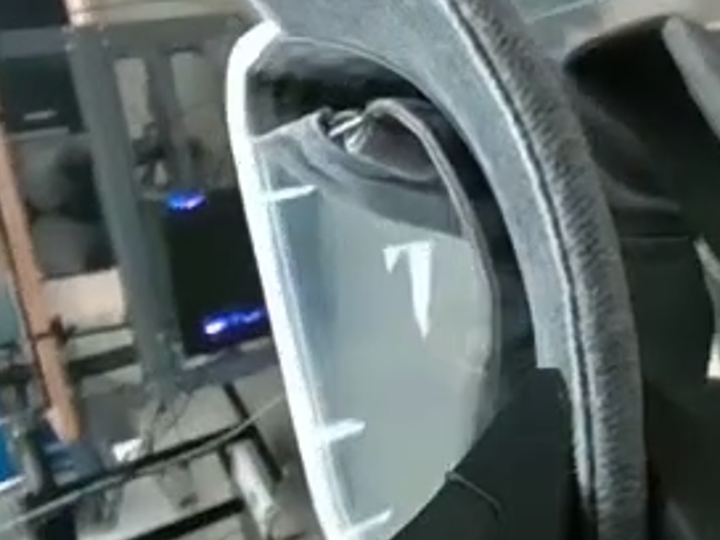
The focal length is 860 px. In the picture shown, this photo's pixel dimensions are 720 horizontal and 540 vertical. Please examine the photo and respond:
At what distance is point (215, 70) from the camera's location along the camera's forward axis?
337.0 centimetres

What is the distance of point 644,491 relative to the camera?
2.92 inches

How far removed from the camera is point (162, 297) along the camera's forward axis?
279.4cm

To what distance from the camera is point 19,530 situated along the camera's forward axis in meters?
3.268

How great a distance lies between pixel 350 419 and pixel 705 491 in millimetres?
231

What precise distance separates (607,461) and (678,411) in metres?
0.016

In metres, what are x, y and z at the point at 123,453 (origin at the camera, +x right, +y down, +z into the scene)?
(-0.900, 0.719, 3.569)

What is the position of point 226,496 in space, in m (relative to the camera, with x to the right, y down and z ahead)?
(-0.581, 1.022, 4.048)

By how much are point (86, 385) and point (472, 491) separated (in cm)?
339.8

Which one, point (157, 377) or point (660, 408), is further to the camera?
point (157, 377)

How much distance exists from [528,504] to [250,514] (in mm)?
3890

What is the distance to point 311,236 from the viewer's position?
29.6 centimetres

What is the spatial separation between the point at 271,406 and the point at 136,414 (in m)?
0.490

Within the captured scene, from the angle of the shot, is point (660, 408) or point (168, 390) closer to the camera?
point (660, 408)

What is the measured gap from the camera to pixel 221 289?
2831mm

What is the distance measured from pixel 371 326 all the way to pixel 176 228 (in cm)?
252.6

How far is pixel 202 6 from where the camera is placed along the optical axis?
319.8 centimetres

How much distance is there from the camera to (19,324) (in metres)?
2.990

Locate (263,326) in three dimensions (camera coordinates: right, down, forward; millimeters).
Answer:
(-301, 186, 2920)

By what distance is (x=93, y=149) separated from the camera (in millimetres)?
2800
